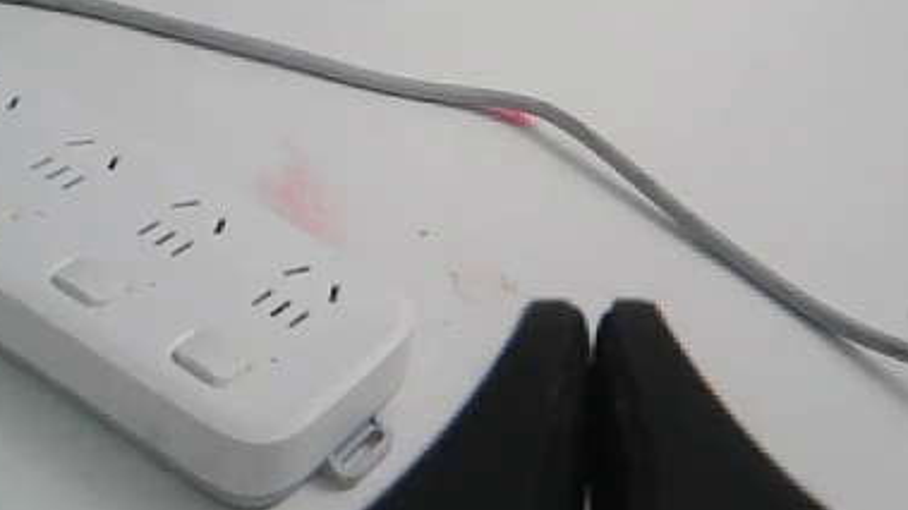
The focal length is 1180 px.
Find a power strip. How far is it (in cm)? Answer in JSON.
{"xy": [219, 334], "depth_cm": 30.6}
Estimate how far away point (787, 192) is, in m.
0.477
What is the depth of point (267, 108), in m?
0.443
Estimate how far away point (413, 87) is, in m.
0.475
